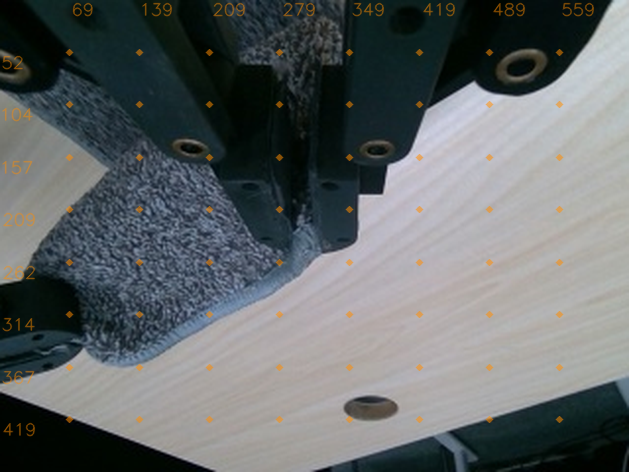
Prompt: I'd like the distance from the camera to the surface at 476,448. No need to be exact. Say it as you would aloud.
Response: one hundred eighty-five centimetres

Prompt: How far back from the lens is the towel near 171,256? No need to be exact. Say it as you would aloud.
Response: twelve centimetres

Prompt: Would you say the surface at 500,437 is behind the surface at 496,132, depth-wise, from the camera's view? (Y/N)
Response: Y

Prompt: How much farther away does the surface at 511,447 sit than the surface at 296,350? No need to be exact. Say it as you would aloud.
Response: one hundred forty-eight centimetres

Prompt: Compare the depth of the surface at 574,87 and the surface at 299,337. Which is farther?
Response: the surface at 299,337

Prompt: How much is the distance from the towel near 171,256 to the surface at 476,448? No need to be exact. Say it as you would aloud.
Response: two hundred twelve centimetres

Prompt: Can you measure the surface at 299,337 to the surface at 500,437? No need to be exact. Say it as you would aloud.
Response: one hundred eighty-two centimetres

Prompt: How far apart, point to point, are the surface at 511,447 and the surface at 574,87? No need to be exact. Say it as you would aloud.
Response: two hundred six centimetres

